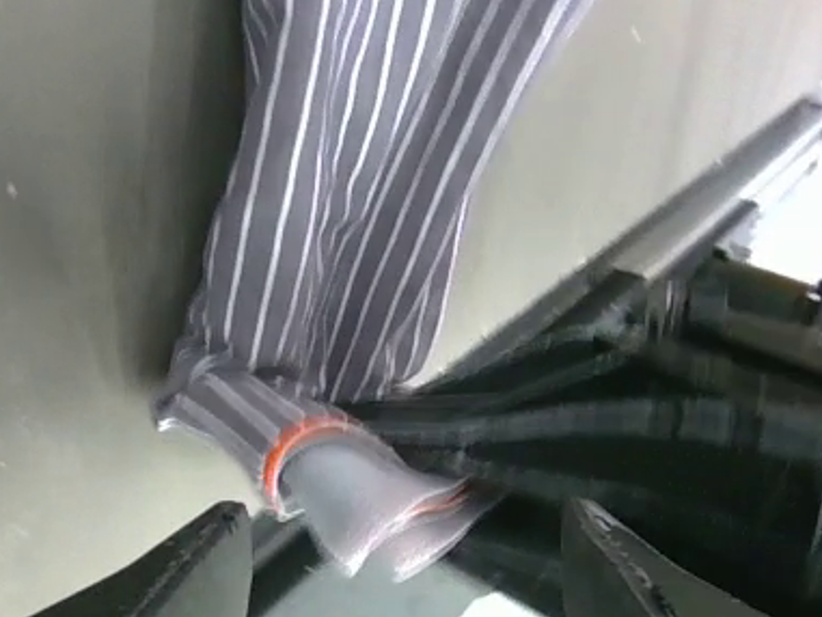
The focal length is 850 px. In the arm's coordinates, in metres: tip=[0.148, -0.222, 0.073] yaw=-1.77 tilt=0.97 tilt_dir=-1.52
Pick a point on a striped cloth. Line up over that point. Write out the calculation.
Striped cloth: pixel (402, 11)
Where the gripper would land: (231, 433)
Error right in the picture ≈ 0.065 m
Error up in the picture ≈ 0.066 m
Picture right, in the arm's axes = (cos(yaw), sin(yaw)) = (cos(-1.77), sin(-1.77)) = (-0.198, -0.980)
Picture up, in the arm's axes = (-sin(yaw), cos(yaw)) = (0.980, -0.198)
Move = error right × picture right + error up × picture up = 0.065 × (-0.198, -0.980) + 0.066 × (0.980, -0.198) = (0.052, -0.077) m
New position = tip + move = (0.148, -0.222) + (0.052, -0.077) = (0.200, -0.299) m
Distance to move = √(0.052² + (-0.077)²) = 0.093 m
Already lined up (within 0.02 m)? 0.093 ≥ 0.02, so no
